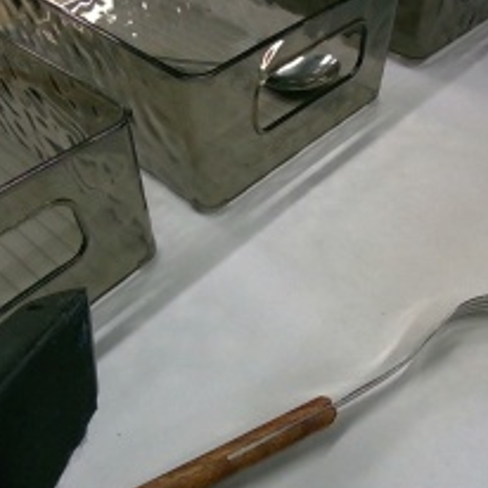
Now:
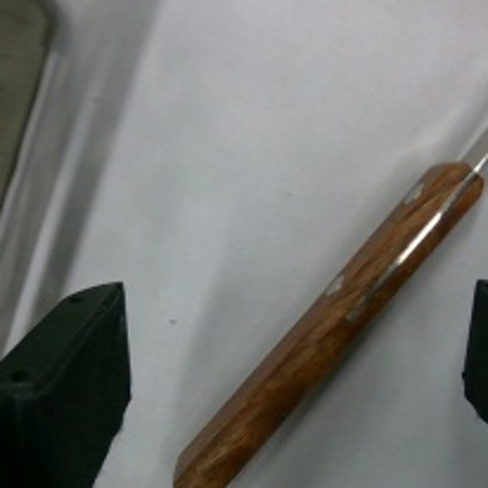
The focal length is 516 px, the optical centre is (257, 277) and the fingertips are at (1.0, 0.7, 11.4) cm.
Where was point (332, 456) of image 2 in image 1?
out of view
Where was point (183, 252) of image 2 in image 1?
[150, 395]
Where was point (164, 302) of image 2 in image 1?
[121, 420]
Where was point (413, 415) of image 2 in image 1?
out of view
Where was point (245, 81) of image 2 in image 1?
[232, 324]
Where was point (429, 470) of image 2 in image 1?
out of view
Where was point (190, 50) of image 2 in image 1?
[211, 299]
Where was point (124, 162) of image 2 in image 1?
[145, 334]
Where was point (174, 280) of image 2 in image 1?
[135, 410]
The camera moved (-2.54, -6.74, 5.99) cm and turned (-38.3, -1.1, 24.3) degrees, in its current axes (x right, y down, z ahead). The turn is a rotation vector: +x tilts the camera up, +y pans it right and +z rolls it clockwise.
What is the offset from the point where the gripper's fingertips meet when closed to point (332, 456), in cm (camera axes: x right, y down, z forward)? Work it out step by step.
In image 1: out of view, so can't triangulate
Depth by eye ≈ 12.9 cm
Right of the camera = (x − centre x) × depth / focal length = (332 − 257) × 12.9 / 516 = 1.9 cm
Down from the camera = (y − centre y) × depth / focal length = (456 − 277) × 12.9 / 516 = 4.5 cm
From the fingertips = (right, down, depth) − fingertips = (1.9, 4.5, 12.9) − (1.0, 0.7, 11.4) = (0.9, 3.8, 1.5) cm
Between the fingers? no
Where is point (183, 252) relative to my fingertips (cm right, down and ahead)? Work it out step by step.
In image 1: (150, 395)
Lens distortion: small
Without the rotation = (150, 395) rotated by (38.3, 1.1, -24.3) degrees = (139, 79)
Parallax in y = 79 − 252 = -173 px
Pixels from centre = 79 − 277 = -198 px
Depth = (focal length × move down − pixels from centre × move ahead) / parallax = (516 × (-6.74) − (-198) × 5.99) / (-173) = (-3477.84 − (-1186.02)) / (-173) = -2291.82 / (-173) = 13.2 cm
Right of the camera = (x − centre x) × depth / focal length = (183 − 257) × 13.2 / 516 = -1.9 cm
Down from the camera = (y − centre y) × depth / focal length = (252 − 277) × 13.2 / 516 = -0.6 cm
From the fingertips = (right, down, depth) − fingertips = (-1.9, -0.6, 13.2) − (1.0, 0.7, 11.4) = (-2.9, -1.3, 1.8) cm
Between the fingers? no
